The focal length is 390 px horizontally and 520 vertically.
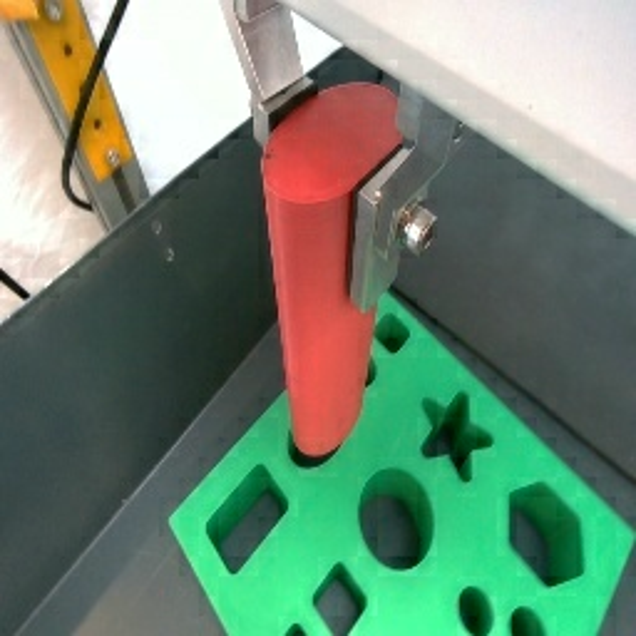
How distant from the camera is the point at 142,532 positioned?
315 millimetres

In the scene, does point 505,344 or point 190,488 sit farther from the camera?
point 505,344

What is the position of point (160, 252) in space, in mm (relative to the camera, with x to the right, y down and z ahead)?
(-114, -37, 293)

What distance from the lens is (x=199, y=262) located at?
12.68 inches

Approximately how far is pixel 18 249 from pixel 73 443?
0.395 ft

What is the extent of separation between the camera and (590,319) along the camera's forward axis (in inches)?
12.96

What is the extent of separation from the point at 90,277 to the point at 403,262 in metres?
0.292

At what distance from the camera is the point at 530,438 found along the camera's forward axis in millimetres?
293

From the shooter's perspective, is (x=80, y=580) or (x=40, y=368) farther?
(x=80, y=580)

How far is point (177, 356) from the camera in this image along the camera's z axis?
329mm

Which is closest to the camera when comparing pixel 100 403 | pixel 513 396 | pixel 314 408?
pixel 314 408

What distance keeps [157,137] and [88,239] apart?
0.092 meters

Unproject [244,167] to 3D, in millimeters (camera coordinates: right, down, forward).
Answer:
(-56, -95, 328)

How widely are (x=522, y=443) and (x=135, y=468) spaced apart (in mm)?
312

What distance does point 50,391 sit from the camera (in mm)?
260

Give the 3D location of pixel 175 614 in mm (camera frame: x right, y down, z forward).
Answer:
(-102, 168, 289)

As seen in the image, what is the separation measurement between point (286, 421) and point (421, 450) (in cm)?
10.4

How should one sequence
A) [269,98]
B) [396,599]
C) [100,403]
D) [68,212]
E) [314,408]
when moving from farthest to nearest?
[68,212] > [100,403] > [396,599] > [314,408] > [269,98]

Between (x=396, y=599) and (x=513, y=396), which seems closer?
(x=396, y=599)

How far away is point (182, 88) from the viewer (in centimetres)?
34.9

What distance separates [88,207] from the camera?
333 mm

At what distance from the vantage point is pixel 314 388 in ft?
0.583

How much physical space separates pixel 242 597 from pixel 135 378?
5.85 inches
